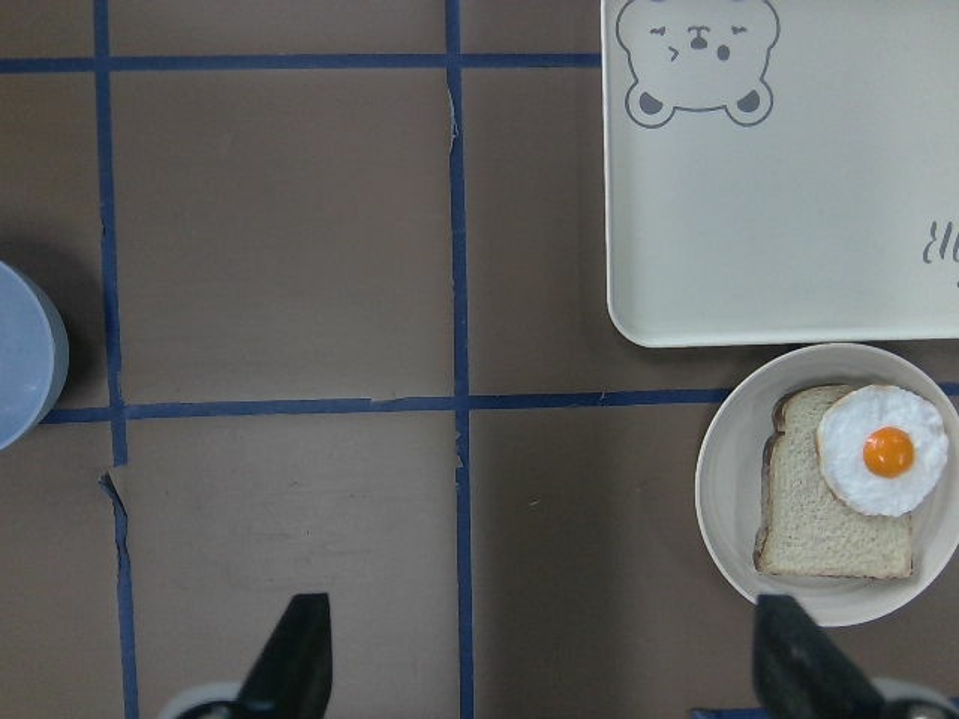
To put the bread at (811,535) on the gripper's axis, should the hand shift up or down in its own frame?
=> Shift down.
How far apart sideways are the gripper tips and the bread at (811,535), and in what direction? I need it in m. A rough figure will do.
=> Roughly 0.21 meters to the right.
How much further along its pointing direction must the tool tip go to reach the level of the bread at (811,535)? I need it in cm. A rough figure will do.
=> 32 centimeters more.
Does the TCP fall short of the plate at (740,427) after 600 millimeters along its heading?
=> No
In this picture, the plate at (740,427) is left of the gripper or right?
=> The plate at (740,427)? right.
